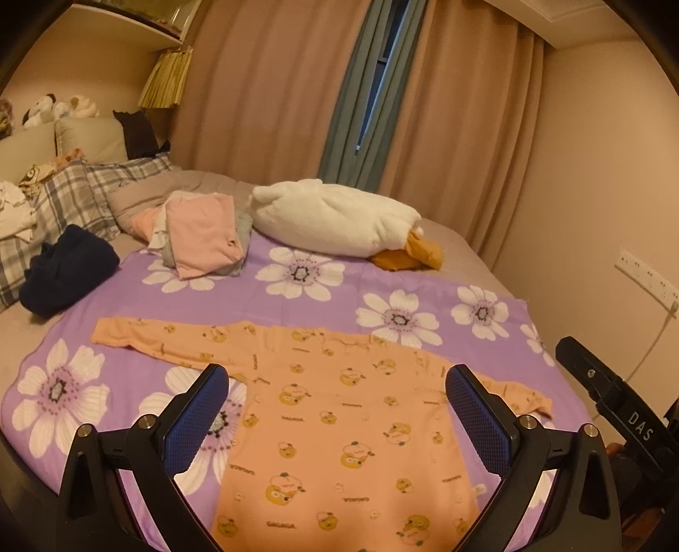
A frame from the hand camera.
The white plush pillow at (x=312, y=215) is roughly 20.2 centimeters across.
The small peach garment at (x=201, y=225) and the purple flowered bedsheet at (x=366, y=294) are 49.1 centimeters apart.
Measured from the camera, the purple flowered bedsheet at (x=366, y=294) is 73.0 centimeters away.
